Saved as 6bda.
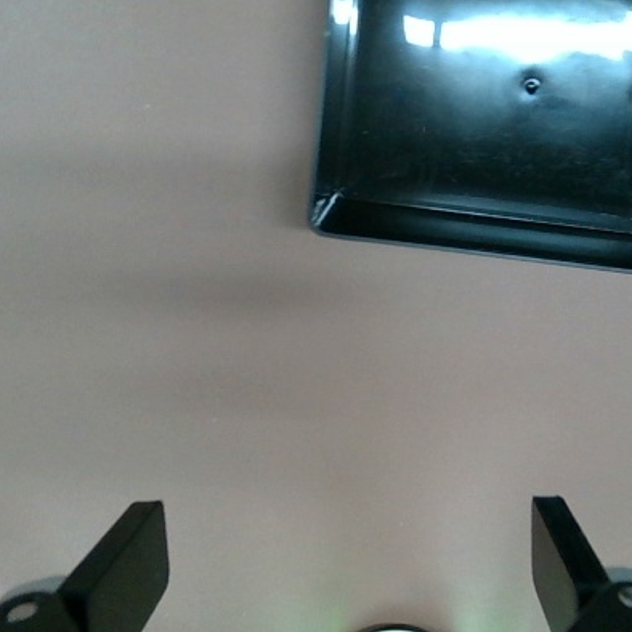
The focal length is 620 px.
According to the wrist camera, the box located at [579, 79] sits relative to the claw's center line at 18.5 centimeters up.
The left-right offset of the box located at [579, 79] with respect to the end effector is 16.8 centimeters right.
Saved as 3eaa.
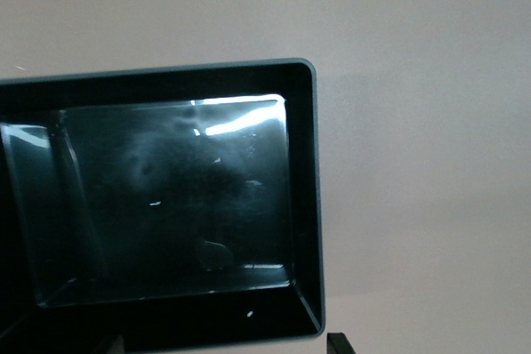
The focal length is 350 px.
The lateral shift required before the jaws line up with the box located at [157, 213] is 9.0 centimeters left.
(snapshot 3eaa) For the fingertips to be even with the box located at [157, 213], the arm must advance 23.3 centimeters.
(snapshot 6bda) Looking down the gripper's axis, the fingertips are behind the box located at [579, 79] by 36.1 centimeters.
